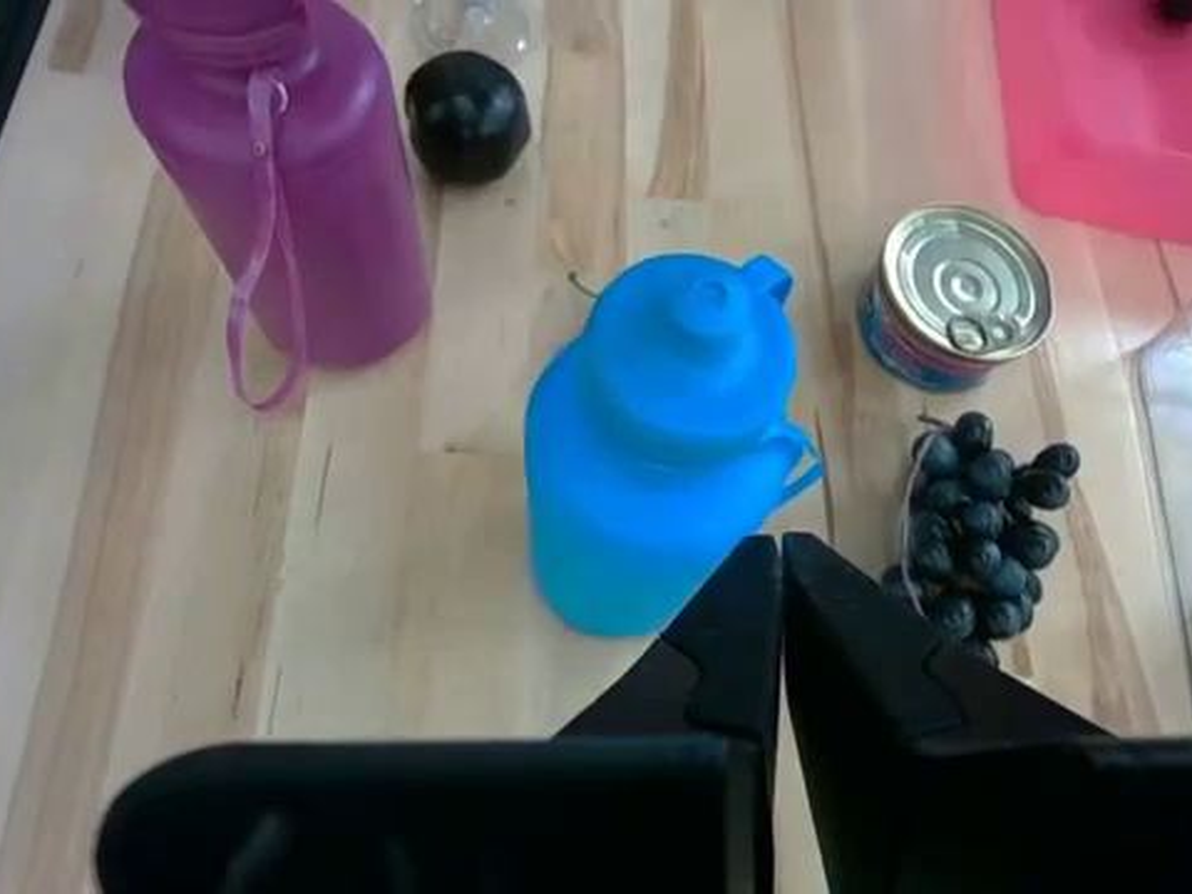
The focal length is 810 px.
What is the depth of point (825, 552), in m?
0.099
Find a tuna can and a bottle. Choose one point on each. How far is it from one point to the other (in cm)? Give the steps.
Tuna can: pixel (957, 299), depth ≈ 37.4 cm
Bottle: pixel (261, 98), depth ≈ 21.5 cm
Difference in the image plane ≈ 23.5 cm
Depth difference = 37.4 - 21.5 = 15.9 cm
Total distance = √(difference in the image plane² + depth difference²) = √(23.5² + 15.9²) = 28.4 cm
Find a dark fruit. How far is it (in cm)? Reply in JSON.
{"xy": [1061, 458], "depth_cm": 35.4}
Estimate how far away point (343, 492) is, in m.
0.323
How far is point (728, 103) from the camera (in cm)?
44.6
